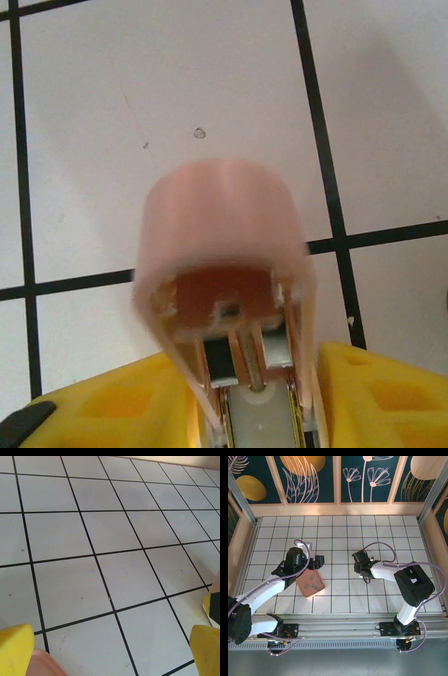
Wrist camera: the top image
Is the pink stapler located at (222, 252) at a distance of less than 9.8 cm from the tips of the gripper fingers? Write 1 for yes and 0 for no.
1
